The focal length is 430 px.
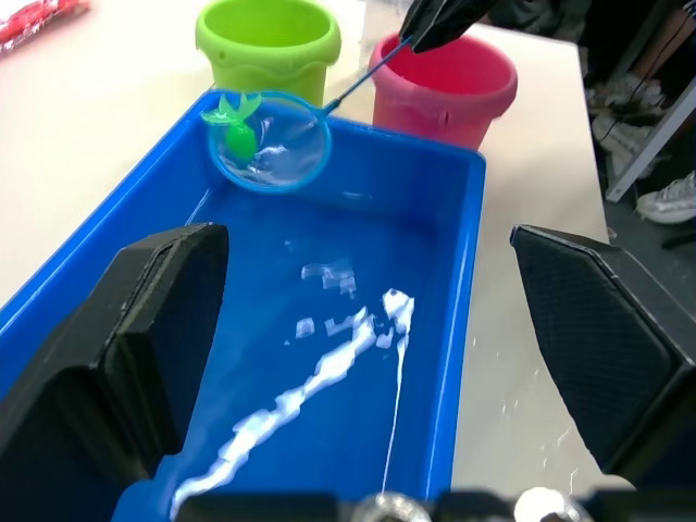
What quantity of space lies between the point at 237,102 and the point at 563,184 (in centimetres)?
29.6

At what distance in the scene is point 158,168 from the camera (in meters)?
0.249

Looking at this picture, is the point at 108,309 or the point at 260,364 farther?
the point at 260,364

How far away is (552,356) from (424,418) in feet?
0.363

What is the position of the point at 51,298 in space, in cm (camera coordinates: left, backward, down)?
(13.9, -19.8, 1.9)

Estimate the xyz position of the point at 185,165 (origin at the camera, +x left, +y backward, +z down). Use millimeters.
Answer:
(105, -276, -60)

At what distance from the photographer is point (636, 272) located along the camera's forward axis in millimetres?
69

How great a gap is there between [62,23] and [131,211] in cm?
43.2

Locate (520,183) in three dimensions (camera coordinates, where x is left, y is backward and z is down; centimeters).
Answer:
(-15.4, -38.1, -6.7)

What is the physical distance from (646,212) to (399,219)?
1.229m

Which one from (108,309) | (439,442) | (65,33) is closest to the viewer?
(108,309)

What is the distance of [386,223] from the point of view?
12.38 inches

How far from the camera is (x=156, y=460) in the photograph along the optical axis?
0.068 meters

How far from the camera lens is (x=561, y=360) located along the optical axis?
80 millimetres

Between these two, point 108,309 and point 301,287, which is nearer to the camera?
point 108,309

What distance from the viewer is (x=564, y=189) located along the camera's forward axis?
1.267 feet

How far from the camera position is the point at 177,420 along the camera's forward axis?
0.069 m

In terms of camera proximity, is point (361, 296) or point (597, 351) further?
point (361, 296)

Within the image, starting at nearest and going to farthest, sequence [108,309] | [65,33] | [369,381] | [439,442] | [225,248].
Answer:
[108,309]
[225,248]
[439,442]
[369,381]
[65,33]

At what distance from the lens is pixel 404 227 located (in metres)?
0.313

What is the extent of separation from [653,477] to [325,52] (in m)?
0.312

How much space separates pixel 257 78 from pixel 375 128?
0.299ft

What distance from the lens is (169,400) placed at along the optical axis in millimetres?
65
